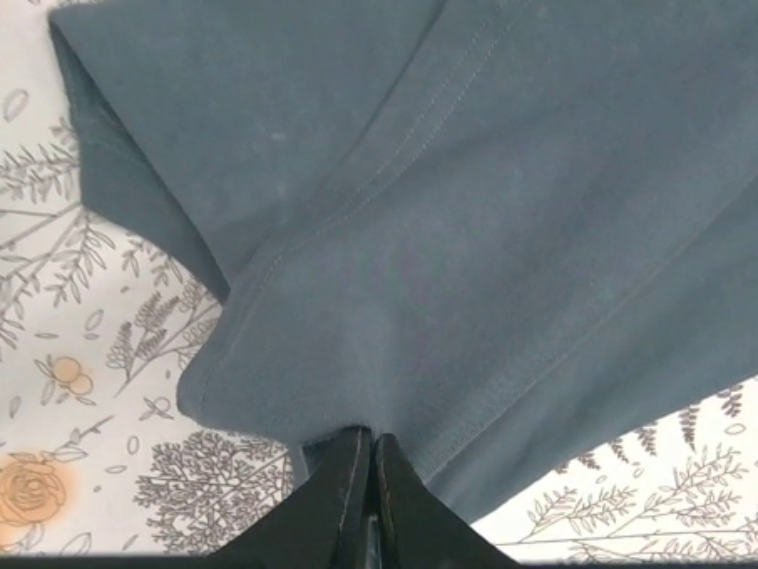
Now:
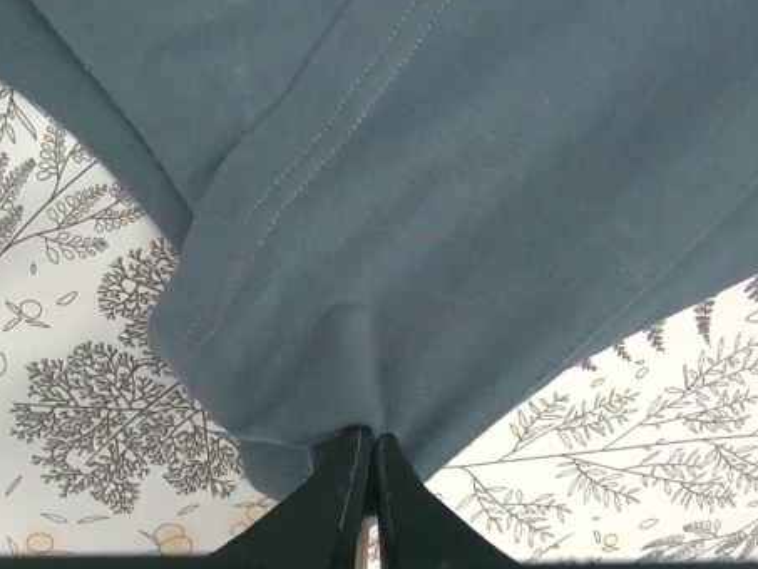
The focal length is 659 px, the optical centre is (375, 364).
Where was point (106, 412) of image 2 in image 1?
[208, 486]
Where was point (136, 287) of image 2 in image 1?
hidden
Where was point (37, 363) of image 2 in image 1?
[161, 446]
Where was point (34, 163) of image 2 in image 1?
[178, 299]
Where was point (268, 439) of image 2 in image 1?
hidden
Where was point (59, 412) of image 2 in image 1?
[172, 485]
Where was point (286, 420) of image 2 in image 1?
moved
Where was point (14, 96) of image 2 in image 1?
[171, 254]
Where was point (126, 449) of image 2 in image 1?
[220, 517]
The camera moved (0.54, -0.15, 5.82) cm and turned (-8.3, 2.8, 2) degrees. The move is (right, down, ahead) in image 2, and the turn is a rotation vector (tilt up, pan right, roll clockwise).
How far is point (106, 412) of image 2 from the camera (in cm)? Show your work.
Same point in image 1: (208, 486)
Lens distortion: small
With the camera's turn undone = (208, 486) rotated by (8.3, -2.8, -2) degrees = (179, 396)
Parallax in x = 179 − 106 = 73 px
Pixels from centre = 179 − 375 = -196 px
Depth = (focal length × move right − pixels from centre × move ahead) ÷ parallax = (659 × 0.54 − (-196) × 5.82) ÷ 73 = (355.86 − (-1140.72)) ÷ 73 = 1496.58 ÷ 73 = 20.5 cm
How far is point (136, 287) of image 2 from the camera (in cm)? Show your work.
Same point in image 1: hidden, so can't triangulate
Depth ≈ 19.0 cm
